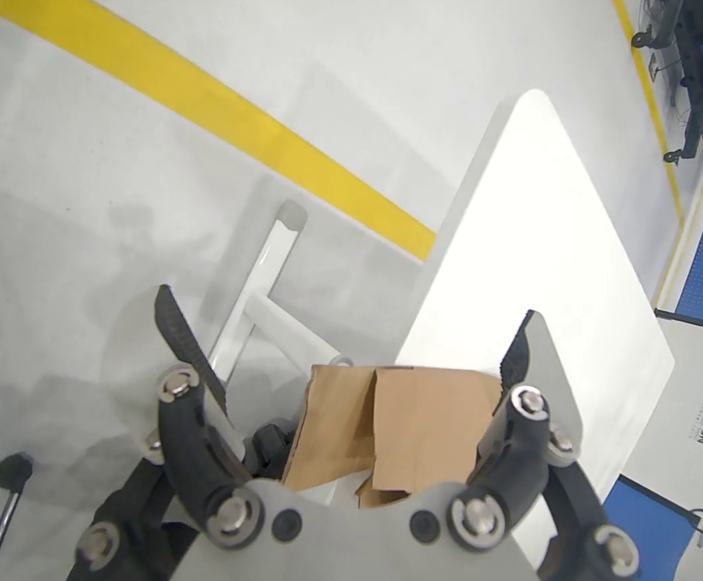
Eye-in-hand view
Give an estimate of the distance between the spot at pixel (59, 339) and the spot at pixel (156, 202). I need it in cm. Tell me briefly. About 32.0 cm apart.
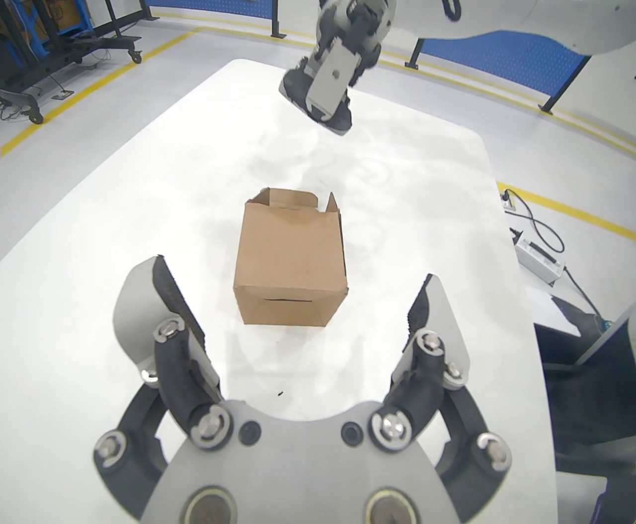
Give an estimate of the distance between the spot at pixel (361, 143) and the spot at pixel (243, 266). I need it in cm. Tell me briefly. About 36.1 cm apart.
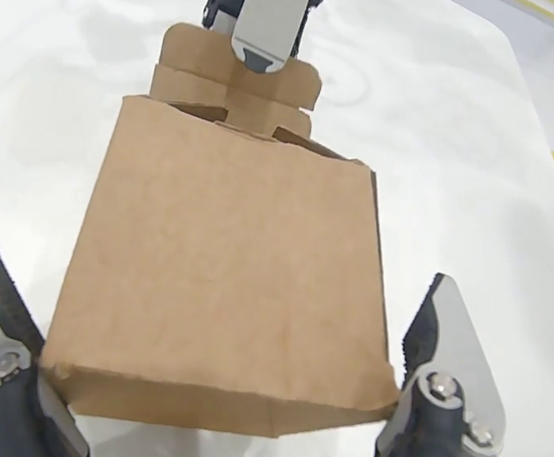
Give an estimate of the distance between the spot at pixel (282, 180) and the spot at pixel (491, 195). I need it in cm. Tell me briefly. About 25.1 cm apart.
